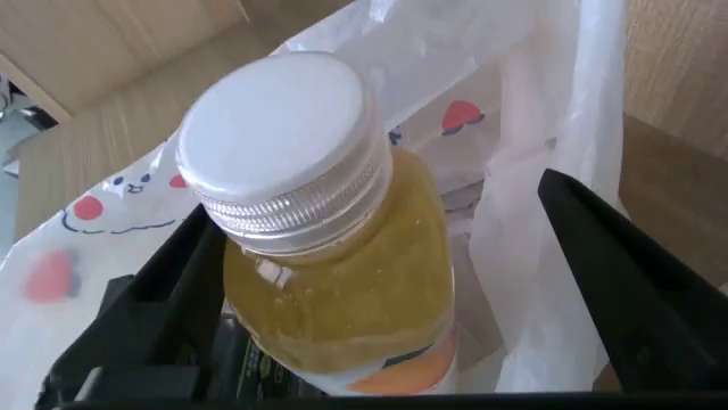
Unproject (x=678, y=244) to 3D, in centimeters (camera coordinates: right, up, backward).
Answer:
(17.5, -2.2, -20.3)

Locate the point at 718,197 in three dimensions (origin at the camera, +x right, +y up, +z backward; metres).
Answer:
(0.206, 0.004, -0.212)

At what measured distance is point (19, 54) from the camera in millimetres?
426

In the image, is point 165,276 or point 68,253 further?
point 68,253

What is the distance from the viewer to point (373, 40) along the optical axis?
157 mm

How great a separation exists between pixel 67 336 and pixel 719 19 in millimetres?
354

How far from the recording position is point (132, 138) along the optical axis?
1.286ft

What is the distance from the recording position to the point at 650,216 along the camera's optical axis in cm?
21.7

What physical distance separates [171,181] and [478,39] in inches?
6.07

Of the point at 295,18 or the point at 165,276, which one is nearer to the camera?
the point at 165,276

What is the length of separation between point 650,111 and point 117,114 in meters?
0.512

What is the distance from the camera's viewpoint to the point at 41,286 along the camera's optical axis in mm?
172

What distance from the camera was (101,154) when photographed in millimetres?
387

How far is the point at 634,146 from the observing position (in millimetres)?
248

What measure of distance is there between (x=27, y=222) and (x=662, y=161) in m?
0.518

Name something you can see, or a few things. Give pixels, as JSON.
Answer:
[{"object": "bag", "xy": [535, 137]}]

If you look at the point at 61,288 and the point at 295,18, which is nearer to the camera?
the point at 61,288

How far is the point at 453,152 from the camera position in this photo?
223 millimetres
